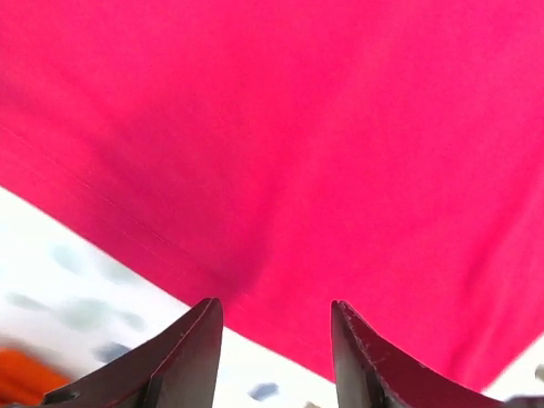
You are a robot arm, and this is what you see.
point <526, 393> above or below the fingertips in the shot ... below
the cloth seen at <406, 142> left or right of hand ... right
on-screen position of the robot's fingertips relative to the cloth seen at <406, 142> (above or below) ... below
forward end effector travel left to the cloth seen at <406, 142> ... 3 inches
